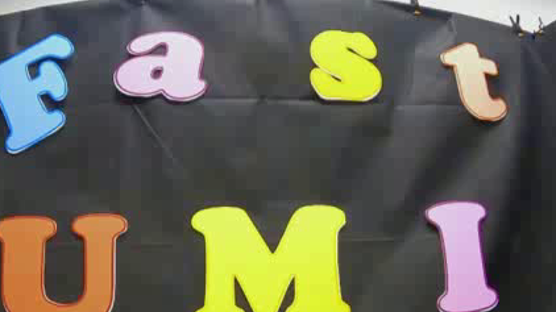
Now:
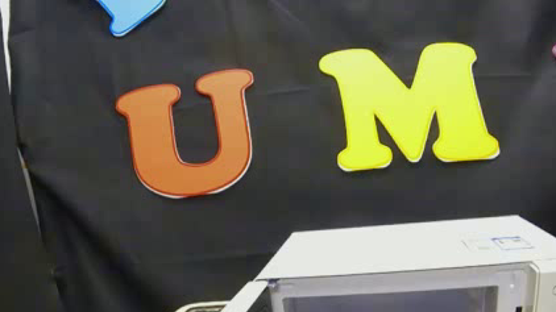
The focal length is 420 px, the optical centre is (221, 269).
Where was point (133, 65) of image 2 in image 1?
[19, 188]
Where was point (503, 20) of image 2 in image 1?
[384, 179]
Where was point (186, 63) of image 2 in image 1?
[68, 196]
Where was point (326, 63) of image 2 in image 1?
[198, 220]
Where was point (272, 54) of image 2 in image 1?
[149, 201]
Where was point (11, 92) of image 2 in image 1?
out of view
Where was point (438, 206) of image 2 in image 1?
out of view
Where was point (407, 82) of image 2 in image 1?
[272, 245]
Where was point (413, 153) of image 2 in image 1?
out of view
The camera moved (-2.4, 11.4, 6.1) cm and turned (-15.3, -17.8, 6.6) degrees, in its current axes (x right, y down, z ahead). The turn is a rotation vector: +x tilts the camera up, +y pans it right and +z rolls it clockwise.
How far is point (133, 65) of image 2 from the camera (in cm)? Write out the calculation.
Same point in image 1: (19, 188)
Lens distortion: too large to triangulate
Depth by eye ≈ 83.1 cm
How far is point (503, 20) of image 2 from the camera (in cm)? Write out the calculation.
Same point in image 1: (384, 179)
Lens distortion: too large to triangulate
Depth by eye ≈ 60.3 cm
